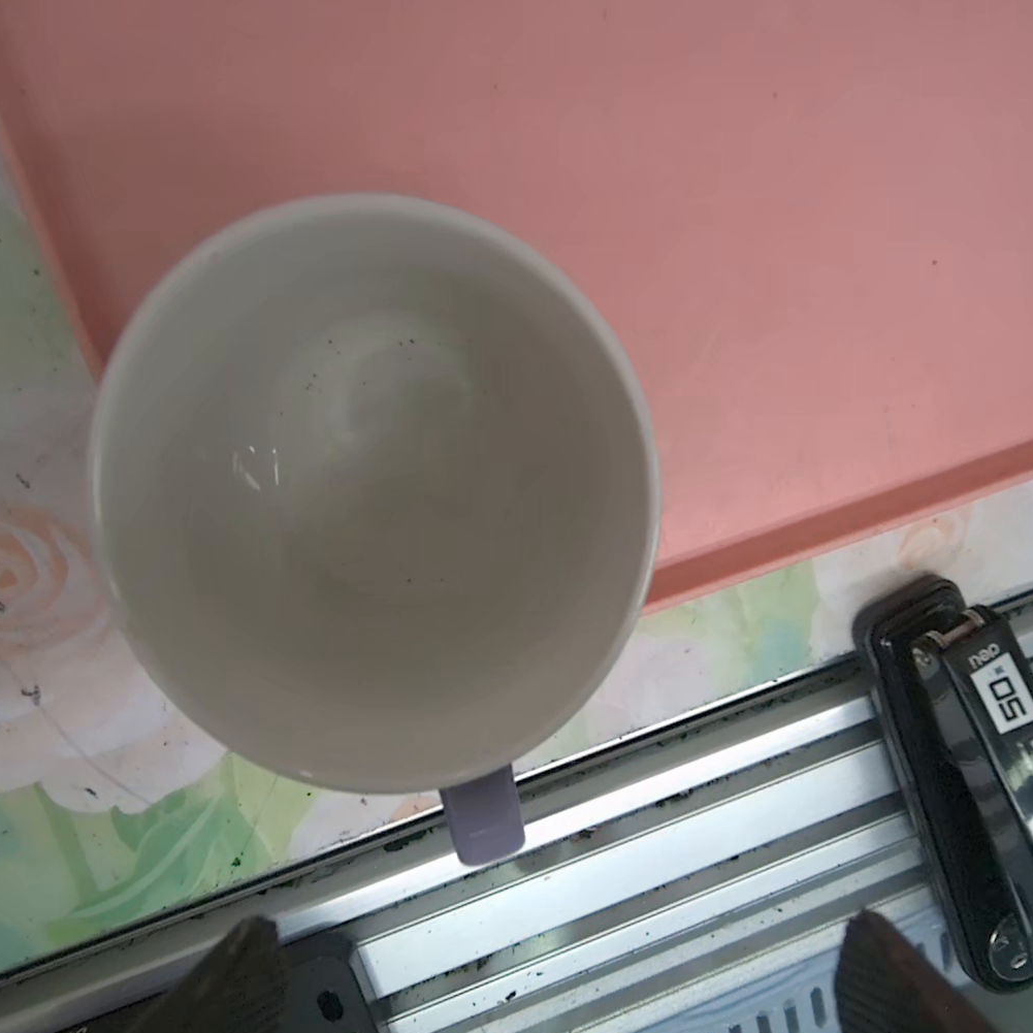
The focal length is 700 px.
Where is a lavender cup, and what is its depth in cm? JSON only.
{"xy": [372, 492], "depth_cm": 18.5}
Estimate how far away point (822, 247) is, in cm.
19.9
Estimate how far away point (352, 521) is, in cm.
18.5
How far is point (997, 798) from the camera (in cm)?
20.5
